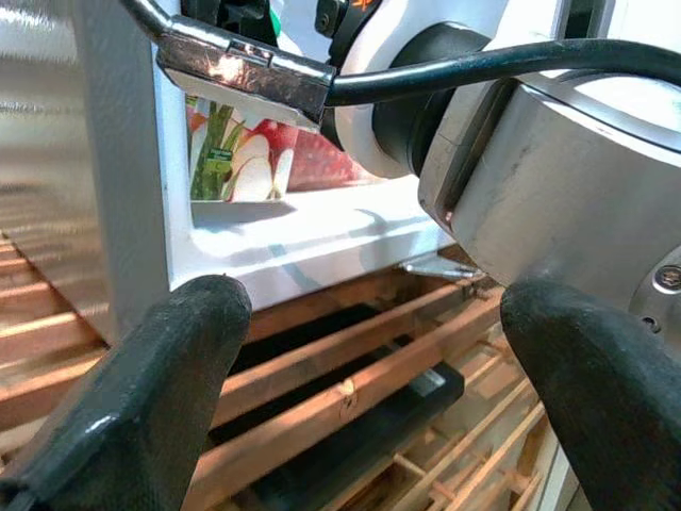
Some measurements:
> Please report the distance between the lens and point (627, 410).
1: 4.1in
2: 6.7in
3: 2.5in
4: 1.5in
3
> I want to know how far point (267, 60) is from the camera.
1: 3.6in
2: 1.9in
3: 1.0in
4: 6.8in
1
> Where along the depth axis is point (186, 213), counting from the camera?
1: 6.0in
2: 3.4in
1
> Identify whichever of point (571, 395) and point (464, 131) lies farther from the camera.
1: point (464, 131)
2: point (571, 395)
1
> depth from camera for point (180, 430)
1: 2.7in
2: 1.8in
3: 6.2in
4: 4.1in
1
